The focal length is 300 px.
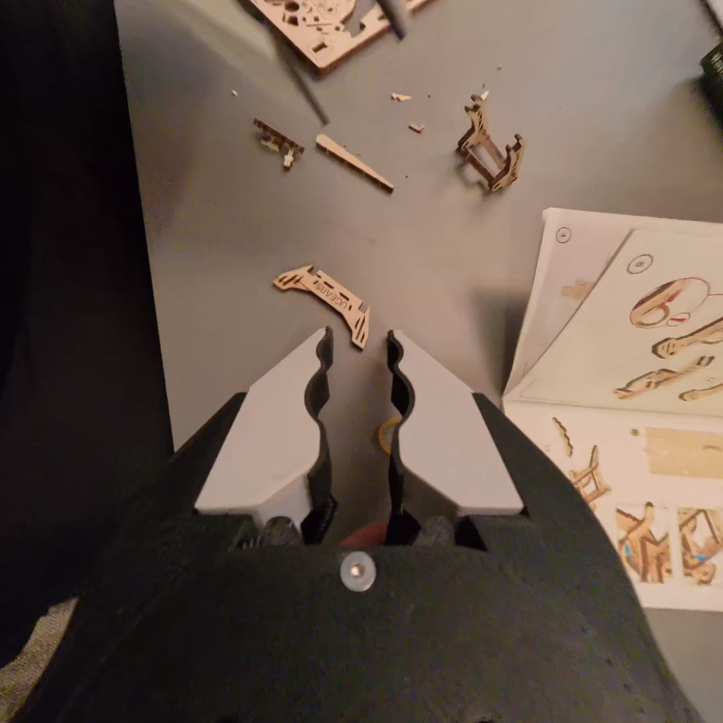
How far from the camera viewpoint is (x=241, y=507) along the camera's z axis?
0.06 m

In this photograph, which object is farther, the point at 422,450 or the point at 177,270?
the point at 177,270

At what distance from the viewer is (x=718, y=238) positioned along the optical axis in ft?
0.28

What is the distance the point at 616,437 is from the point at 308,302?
16.7 centimetres

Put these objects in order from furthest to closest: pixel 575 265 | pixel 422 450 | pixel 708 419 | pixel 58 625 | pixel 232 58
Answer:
pixel 58 625 > pixel 232 58 > pixel 708 419 > pixel 575 265 > pixel 422 450

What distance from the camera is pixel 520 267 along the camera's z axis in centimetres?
16.8

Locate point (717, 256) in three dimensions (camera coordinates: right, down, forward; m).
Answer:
(0.105, -0.031, 0.089)

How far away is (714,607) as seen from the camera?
137mm

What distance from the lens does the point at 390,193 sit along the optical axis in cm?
17.2

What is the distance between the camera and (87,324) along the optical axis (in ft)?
0.50

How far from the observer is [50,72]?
17.8cm

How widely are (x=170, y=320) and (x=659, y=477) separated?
0.25 metres

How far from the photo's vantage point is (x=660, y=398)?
14.1 cm

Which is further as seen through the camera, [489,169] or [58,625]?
[58,625]

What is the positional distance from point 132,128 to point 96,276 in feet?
0.29

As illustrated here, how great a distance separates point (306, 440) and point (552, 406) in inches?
5.17

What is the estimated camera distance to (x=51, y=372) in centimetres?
14.6

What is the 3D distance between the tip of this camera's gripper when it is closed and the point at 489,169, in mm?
122

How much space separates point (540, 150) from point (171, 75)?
0.22m

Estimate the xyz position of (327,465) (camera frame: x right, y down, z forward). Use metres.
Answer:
(-0.008, 0.026, 0.075)

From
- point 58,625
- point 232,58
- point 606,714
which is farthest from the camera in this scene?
point 58,625

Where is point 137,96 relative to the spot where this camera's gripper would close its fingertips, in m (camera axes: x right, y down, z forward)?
(-0.130, -0.138, 0.023)

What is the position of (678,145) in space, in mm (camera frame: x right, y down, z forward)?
(197, -134, 189)

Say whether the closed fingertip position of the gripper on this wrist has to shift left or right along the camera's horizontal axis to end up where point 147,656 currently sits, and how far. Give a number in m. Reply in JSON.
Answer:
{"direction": "left", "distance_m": 0.029}

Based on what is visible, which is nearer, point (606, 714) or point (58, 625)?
point (606, 714)

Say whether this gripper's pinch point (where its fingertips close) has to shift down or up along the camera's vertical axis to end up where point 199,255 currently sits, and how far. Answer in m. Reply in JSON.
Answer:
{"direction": "up", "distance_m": 0.041}

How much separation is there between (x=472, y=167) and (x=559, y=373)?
0.13 metres
